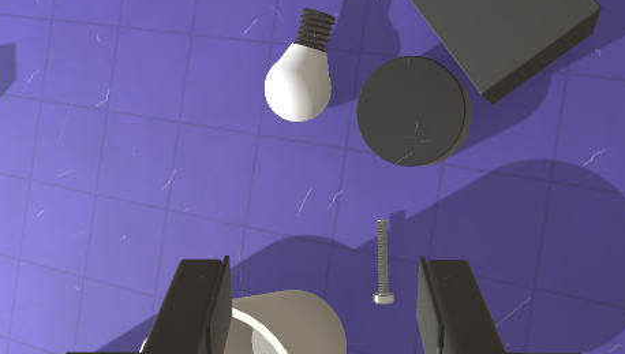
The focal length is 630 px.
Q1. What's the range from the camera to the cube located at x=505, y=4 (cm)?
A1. 22.7

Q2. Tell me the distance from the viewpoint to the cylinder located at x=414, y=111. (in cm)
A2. 26.7

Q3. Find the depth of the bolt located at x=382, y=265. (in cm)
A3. 29.3

